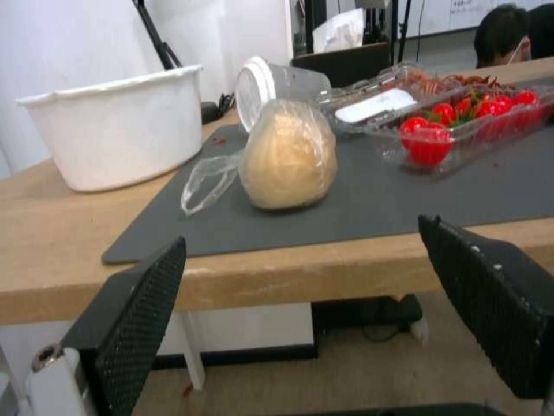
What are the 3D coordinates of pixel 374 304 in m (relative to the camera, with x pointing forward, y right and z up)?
(1.162, 0.404, -0.285)

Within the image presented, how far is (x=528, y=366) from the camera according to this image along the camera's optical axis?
6.8cm

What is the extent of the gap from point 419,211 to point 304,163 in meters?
0.087

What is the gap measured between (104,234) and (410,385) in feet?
3.411

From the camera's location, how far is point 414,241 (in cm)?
17.9

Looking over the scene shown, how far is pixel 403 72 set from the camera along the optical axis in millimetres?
429

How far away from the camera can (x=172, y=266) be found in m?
0.104

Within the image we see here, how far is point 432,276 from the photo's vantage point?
0.170 m

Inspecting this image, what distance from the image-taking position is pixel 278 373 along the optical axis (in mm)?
1057

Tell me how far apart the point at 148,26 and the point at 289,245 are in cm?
65.0

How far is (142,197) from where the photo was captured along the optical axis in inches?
12.38

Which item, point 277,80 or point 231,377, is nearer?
point 277,80

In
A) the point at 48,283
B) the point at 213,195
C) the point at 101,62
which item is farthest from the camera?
the point at 101,62

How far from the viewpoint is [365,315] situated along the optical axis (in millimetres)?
1127

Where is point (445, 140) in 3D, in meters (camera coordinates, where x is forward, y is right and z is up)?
(0.231, 0.140, 0.045)

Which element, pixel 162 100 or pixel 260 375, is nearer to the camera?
pixel 162 100

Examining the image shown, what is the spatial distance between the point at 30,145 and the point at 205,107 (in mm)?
623
